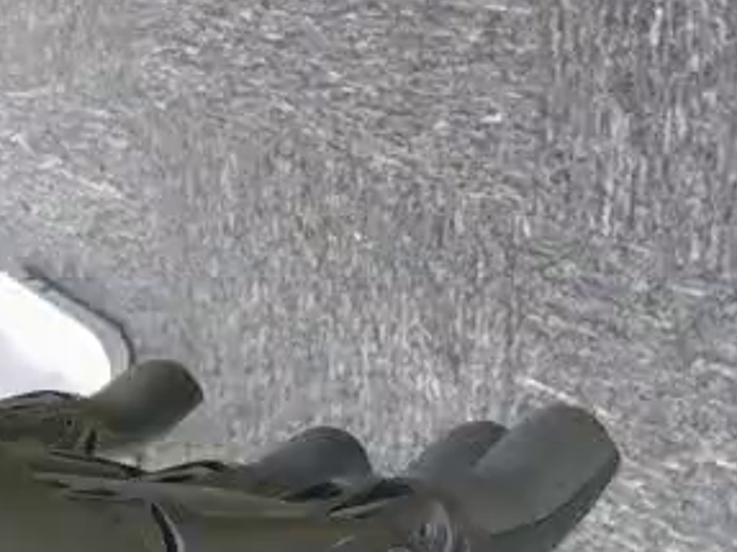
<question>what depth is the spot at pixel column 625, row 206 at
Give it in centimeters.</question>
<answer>69.0 centimeters.</answer>
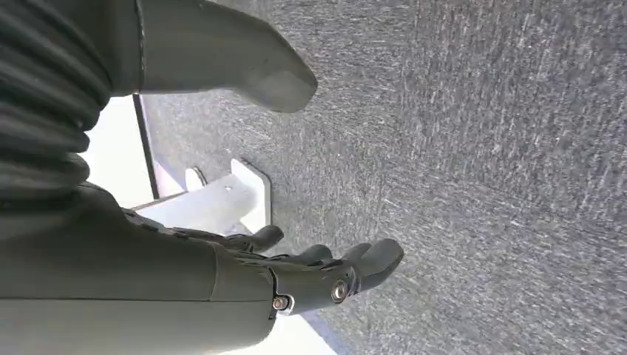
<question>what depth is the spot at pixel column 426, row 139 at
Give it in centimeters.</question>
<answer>63.9 centimeters.</answer>
